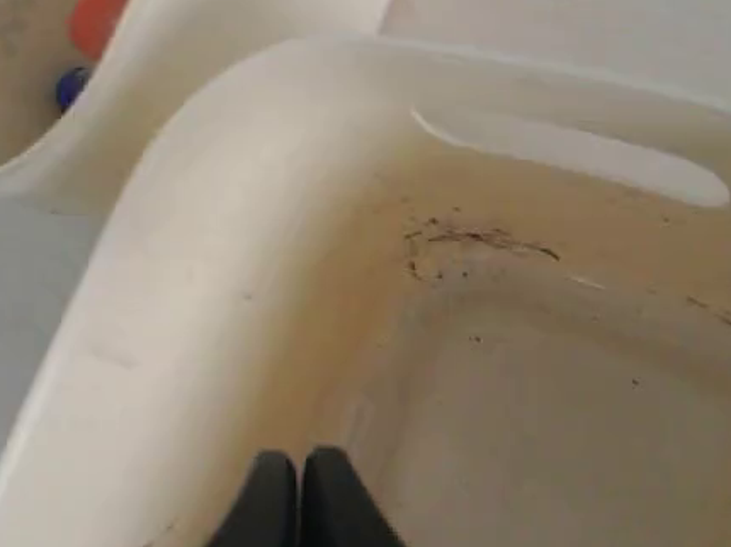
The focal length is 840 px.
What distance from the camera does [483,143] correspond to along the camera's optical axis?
21.9 cm

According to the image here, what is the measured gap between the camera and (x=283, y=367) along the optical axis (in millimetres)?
309

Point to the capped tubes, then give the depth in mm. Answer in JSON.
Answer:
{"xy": [99, 19], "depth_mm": 406}

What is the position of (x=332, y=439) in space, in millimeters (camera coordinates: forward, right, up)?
(323, -13, -64)

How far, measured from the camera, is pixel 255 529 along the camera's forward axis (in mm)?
91

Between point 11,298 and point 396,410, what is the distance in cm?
23.1

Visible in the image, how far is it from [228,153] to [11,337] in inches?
9.89

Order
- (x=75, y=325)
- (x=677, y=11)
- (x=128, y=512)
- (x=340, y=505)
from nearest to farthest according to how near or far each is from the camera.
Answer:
(x=340, y=505)
(x=75, y=325)
(x=128, y=512)
(x=677, y=11)

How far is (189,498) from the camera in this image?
0.283 m

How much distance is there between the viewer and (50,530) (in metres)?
0.245

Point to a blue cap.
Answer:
(72,87)

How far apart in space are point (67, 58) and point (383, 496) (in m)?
0.283

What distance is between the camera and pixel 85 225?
1.365ft

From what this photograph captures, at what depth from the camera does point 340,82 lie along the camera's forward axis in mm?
205

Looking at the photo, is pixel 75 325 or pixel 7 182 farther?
pixel 7 182

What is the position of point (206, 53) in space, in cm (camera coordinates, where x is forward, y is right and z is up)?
(26.7, -5.1, 7.1)

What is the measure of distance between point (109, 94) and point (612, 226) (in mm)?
150

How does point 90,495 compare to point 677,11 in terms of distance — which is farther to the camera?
point 677,11

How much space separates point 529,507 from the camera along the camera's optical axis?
0.285 m
